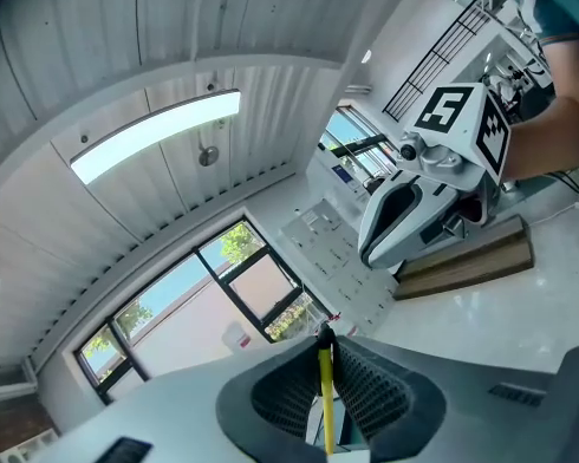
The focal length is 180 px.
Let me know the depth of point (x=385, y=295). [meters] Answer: 2.17 m.
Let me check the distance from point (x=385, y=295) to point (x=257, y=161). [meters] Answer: 2.72 m.
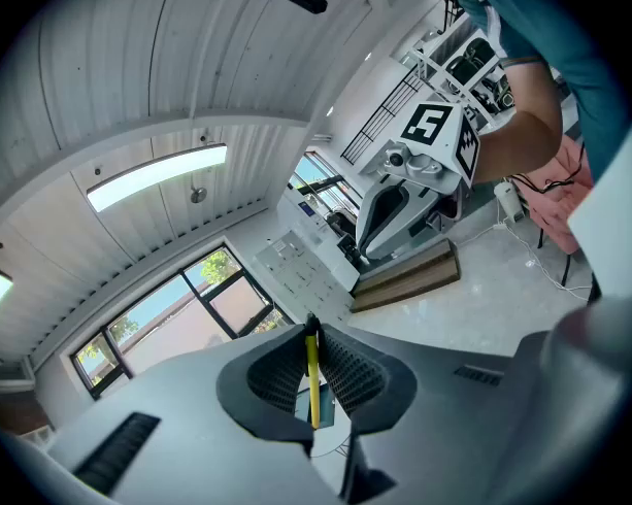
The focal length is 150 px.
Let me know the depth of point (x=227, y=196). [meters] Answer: 2.23 m.
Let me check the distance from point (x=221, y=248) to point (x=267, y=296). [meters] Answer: 1.27 m.
